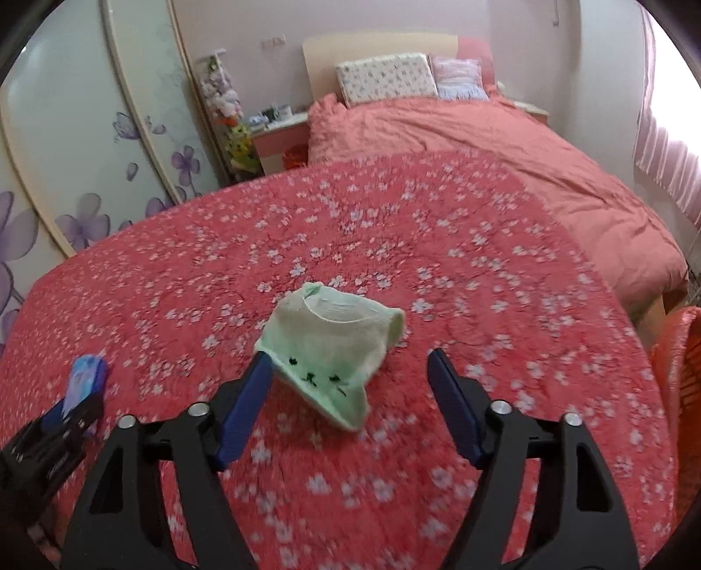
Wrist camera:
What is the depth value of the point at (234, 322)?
It's 17.9 cm away.
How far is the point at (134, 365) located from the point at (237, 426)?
Straight line: 16.8 cm.
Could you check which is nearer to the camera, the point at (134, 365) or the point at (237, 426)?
Going with the point at (237, 426).
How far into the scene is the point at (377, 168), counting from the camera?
Depth: 29.9 cm.
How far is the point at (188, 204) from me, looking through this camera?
The point at (188, 204) sits about 32.8 cm away.
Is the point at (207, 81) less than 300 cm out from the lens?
yes
